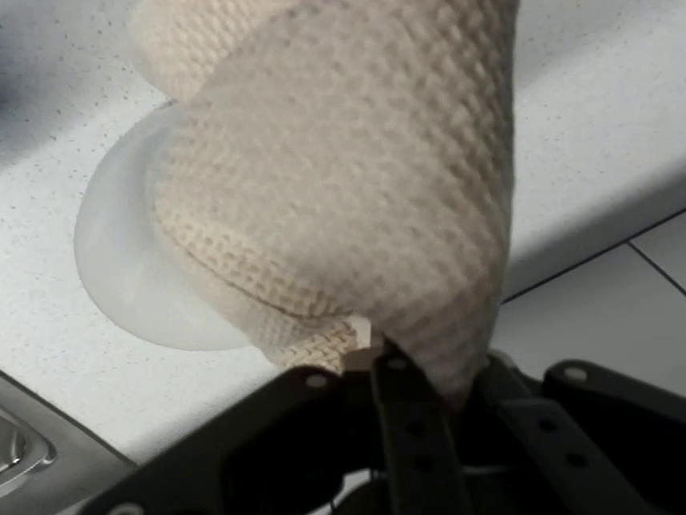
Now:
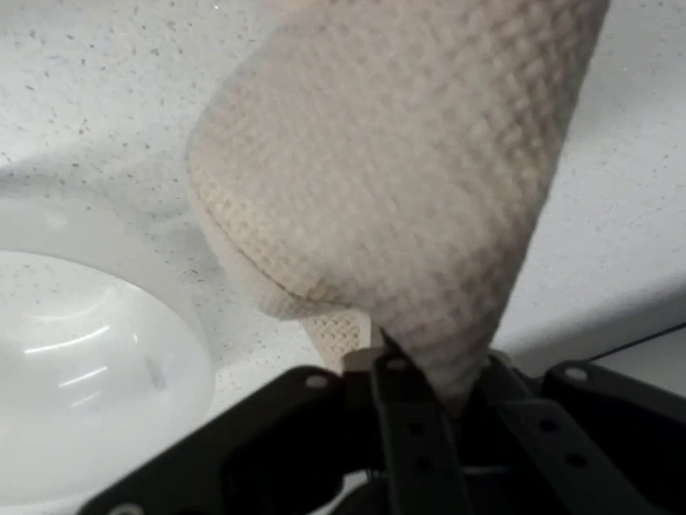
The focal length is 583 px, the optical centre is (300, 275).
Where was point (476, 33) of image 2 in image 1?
out of view
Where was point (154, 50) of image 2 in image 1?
out of view
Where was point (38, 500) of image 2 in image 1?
[234, 347]
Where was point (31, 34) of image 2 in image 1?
out of view
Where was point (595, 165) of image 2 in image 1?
[641, 35]
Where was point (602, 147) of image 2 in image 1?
[646, 18]
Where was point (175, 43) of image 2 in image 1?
out of view
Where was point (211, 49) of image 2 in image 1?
out of view
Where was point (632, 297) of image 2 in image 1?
out of view
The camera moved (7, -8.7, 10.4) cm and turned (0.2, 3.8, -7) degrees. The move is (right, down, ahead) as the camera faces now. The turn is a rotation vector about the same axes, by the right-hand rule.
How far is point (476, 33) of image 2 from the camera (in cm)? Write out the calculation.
Match in image 1: out of view, so can't triangulate
Depth ≈ 11.0 cm
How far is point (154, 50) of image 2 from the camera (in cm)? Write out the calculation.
Match in image 1: out of view, so can't triangulate
Depth ≈ 28.0 cm
